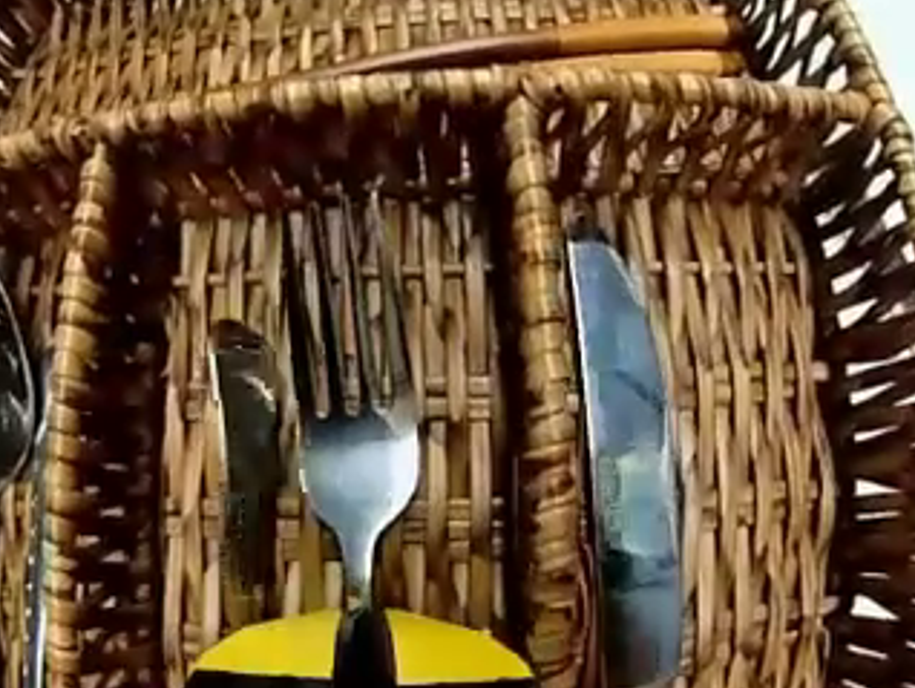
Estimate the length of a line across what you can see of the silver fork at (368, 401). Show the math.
Physical size ≈ 2.3 cm
Edges: (301, 409), (412, 397)
Apparent size = √((412 - 301)² + (409 - 397)²) = 112 px
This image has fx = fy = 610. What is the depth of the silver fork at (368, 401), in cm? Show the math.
Distance = focal length · physical size / apparent size = 610 · 2.3 / 112 = 12.5 cm
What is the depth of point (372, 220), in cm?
13.6
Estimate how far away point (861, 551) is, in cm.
9.9
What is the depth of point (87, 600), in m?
0.098
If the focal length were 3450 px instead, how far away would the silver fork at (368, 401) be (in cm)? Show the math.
Distance = focal length · physical size / apparent size = 3450 · 2.3 / 112 = 70.8 cm
